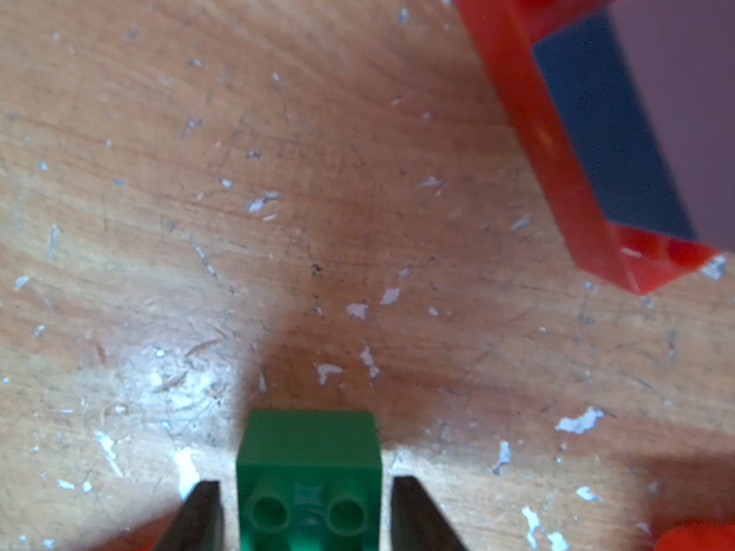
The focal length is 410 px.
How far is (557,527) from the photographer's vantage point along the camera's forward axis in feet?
0.404

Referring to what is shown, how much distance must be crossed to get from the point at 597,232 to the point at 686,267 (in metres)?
0.015

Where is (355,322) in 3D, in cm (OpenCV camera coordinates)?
(-0.4, 1.1, 10.3)

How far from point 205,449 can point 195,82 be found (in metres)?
0.087

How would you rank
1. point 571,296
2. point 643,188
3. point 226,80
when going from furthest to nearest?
1. point 571,296
2. point 226,80
3. point 643,188

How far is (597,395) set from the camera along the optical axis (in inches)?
4.50

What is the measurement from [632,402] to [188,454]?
0.115 metres

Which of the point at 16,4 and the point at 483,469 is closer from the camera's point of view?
the point at 16,4

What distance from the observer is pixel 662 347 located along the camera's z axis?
0.369 ft

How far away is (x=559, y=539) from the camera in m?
0.124

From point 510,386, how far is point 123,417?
10.1 centimetres

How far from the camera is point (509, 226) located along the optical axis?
101mm

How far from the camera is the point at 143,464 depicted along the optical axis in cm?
10.7

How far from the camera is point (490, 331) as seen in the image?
0.107m

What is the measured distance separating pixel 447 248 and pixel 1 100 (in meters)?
0.108

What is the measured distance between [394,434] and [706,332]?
0.077 metres

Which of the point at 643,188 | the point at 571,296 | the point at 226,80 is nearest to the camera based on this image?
the point at 643,188

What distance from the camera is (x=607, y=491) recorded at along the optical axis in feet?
0.399

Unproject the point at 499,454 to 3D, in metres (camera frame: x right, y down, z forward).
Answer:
(0.033, 0.044, 0.116)

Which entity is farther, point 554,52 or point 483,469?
point 483,469

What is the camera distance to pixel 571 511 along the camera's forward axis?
0.122m

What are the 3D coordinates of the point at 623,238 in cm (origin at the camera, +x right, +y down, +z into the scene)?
(4.5, -0.6, 8.3)

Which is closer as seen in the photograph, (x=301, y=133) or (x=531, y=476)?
(x=301, y=133)
